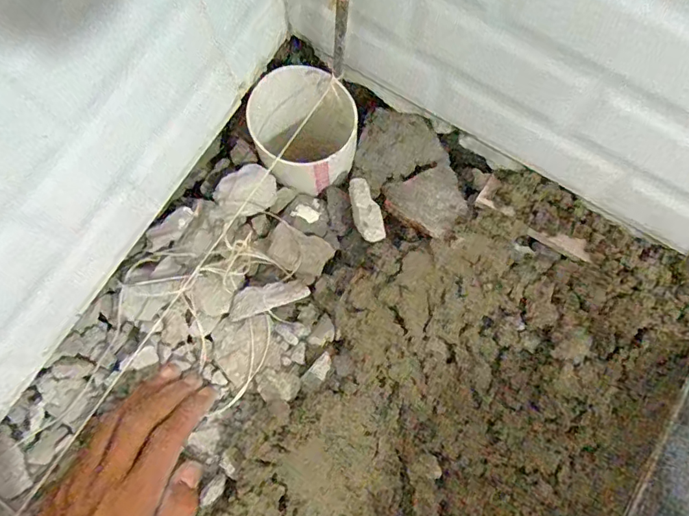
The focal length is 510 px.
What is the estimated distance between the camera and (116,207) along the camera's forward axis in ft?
1.129

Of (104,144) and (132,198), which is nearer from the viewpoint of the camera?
(104,144)

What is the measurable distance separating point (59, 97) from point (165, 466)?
0.802 ft

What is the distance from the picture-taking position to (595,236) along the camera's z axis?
405 mm

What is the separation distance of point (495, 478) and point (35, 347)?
334 millimetres

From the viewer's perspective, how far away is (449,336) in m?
0.393

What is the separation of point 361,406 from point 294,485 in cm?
7.3

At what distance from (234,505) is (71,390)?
15.7cm

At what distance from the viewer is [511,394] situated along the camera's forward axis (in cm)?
38.2

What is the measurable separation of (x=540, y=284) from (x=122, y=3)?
32.7 centimetres

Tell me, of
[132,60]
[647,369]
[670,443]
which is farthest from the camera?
[647,369]

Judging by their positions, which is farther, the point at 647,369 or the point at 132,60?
the point at 647,369

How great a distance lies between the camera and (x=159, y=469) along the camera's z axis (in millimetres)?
348

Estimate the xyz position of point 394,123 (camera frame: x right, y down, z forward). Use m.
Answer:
(0.044, -0.119, 0.450)

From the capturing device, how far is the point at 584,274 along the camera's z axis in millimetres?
391

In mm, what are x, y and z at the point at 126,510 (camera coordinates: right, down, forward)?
(-143, 166, 334)

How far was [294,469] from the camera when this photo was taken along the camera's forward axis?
0.364m

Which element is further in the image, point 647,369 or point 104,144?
point 647,369

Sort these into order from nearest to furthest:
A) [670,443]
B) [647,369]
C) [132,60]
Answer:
[132,60] < [670,443] < [647,369]

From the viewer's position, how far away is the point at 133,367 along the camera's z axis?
1.313 feet

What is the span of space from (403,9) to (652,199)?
0.727 feet

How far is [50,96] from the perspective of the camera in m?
0.251

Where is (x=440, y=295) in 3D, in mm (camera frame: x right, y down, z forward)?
(75, 30, 398)
